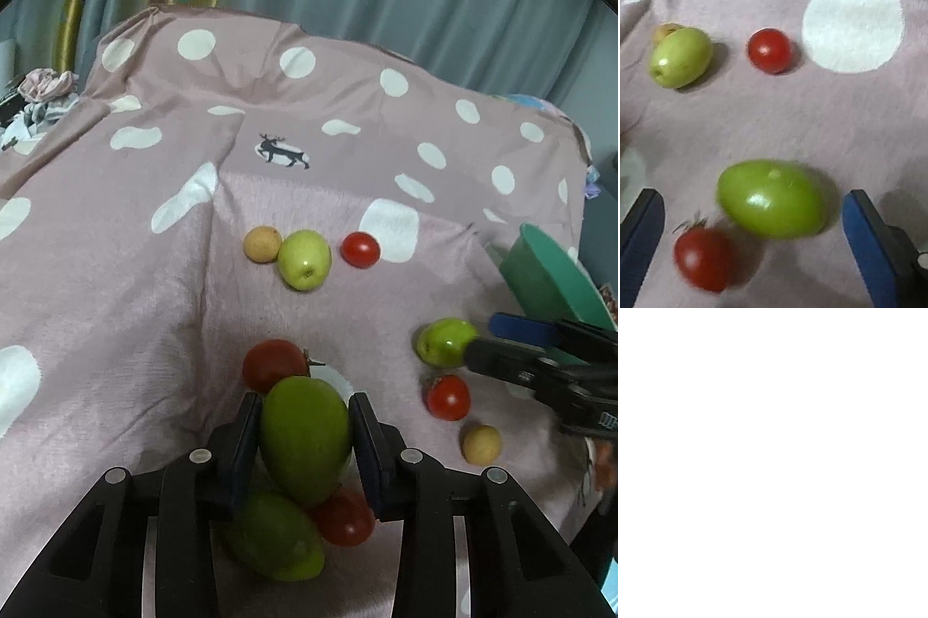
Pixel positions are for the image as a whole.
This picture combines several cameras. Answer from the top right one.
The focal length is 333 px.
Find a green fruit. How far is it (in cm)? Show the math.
Position in the image: (772, 198)
Edges: (772, 160), (772, 239)
Size in the image = 239 − 160 = 79 px
Actual size ≈ 3.4 cm
Depth = focal length × actual size / size in the image = 333 × 3.4 / 79 = 14.3 cm
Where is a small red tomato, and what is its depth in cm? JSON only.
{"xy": [701, 258], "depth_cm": 13.2}
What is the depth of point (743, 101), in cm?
20.7
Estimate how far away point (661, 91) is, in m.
0.226
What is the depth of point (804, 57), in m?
0.219
